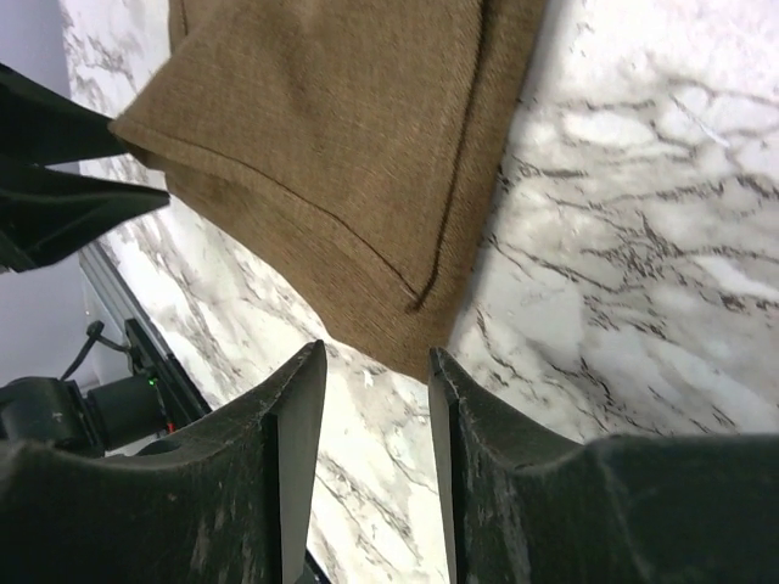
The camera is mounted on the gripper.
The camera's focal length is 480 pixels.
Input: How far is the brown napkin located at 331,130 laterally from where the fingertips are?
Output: 0.018m left
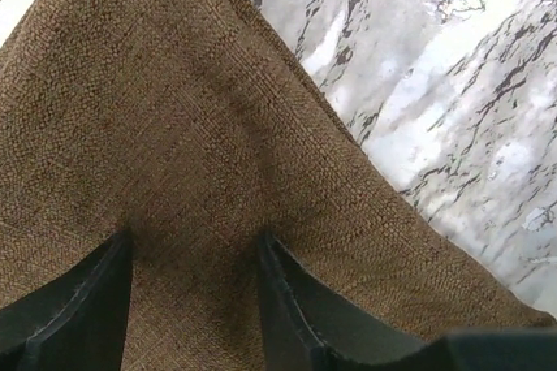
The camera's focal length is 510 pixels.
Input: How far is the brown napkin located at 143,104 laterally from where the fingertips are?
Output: 0.012m left
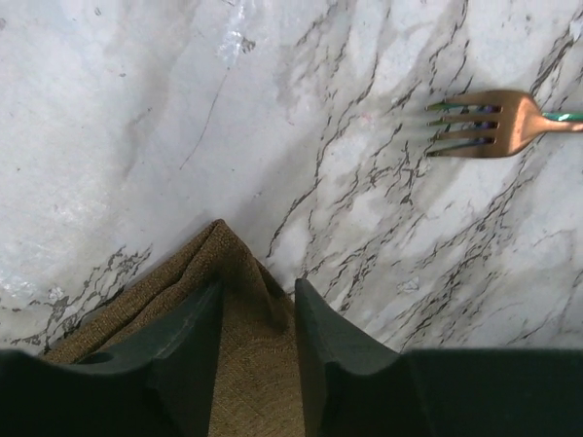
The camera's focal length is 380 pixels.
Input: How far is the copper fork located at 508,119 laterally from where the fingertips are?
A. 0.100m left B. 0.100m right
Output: B
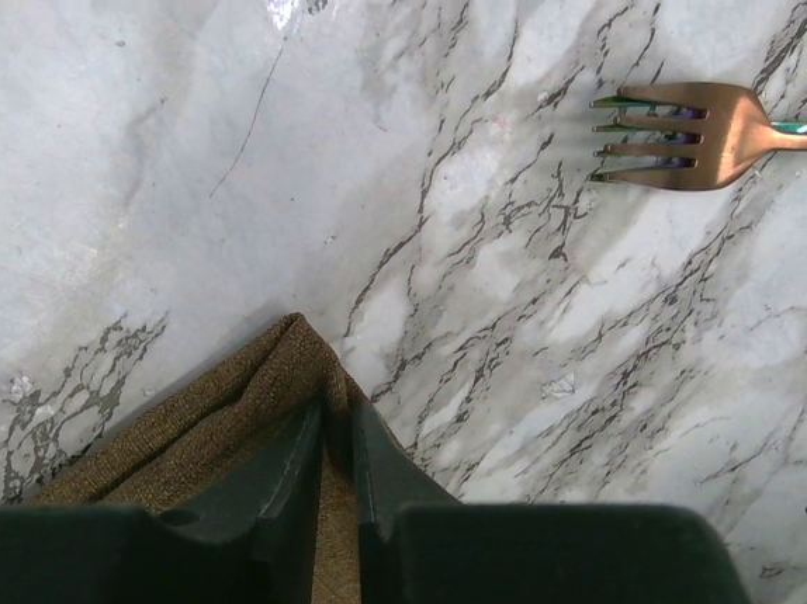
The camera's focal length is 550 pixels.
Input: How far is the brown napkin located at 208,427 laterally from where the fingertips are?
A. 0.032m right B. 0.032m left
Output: B
